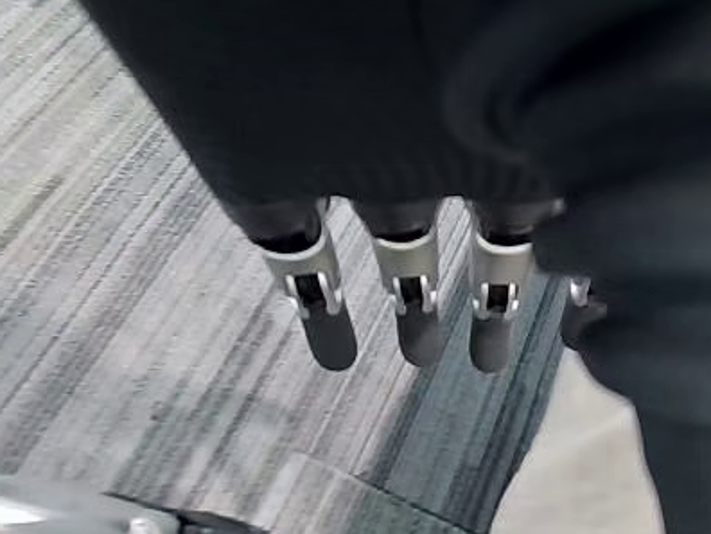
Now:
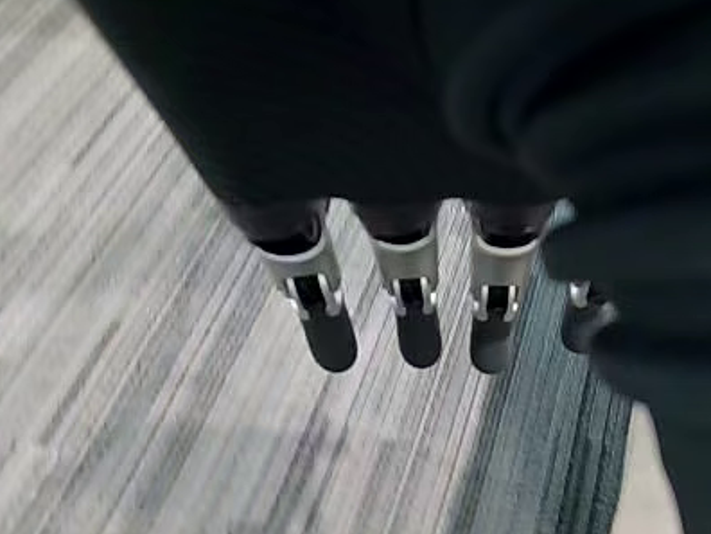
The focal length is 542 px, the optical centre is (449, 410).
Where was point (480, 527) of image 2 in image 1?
[410, 449]
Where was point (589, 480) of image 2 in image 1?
[522, 423]
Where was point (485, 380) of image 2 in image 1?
hidden
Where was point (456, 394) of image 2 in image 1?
hidden
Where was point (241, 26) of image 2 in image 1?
on the gripper
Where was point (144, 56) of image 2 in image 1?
on the gripper
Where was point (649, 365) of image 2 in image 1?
on the gripper
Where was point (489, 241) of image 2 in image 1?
on the gripper
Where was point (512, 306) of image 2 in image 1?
on the gripper
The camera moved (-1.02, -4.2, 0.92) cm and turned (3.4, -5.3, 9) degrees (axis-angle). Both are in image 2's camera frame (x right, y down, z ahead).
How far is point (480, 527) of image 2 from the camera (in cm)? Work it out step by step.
In image 1: (410, 449)
Lens distortion: small
Corrected for the turn = (410, 449) rotated by (-3.4, 5.3, -9) degrees = (469, 483)
Shift in y = 483 - 527 = -44 px
Pixels from centre = 483 - 410 = 73 px
Depth = (focal length × move down - pixels from centre × move ahead) / shift = (542 × (-4.2) - 73 × 0.92) / (-44) = (-2276.4 - 67.16) / (-44) = -2343.56 / (-44) = 53.3 cm
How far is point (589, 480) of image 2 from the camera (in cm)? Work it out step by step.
In image 1: (522, 423)
Lens distortion: small
Corrected for the turn = (522, 423) rotated by (-3.4, 5.3, -9) degrees = (578, 440)
Shift in y = 440 - 480 = -40 px
Pixels from centre = 440 - 410 = 30 px
Depth = (focal length × move down - pixels from centre × move ahead) / shift = (542 × (-4.2) - 30 × 0.92) / (-40) = (-2276.4 - 27.6) / (-40) = -2304 / (-40) = 57.6 cm
